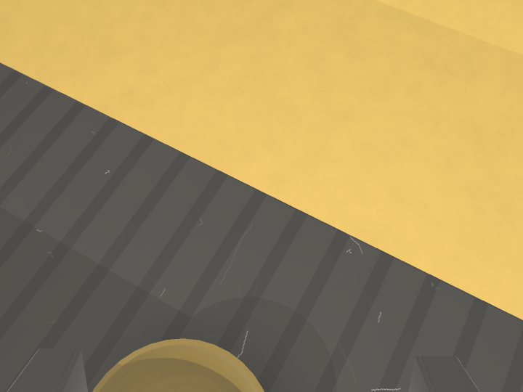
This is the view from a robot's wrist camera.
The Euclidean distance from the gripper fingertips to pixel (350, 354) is 19.8 cm.
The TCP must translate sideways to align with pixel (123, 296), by 8.4 cm to the left.
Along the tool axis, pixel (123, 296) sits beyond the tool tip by 17.3 cm.
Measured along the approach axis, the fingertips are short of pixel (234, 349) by 14.7 cm.
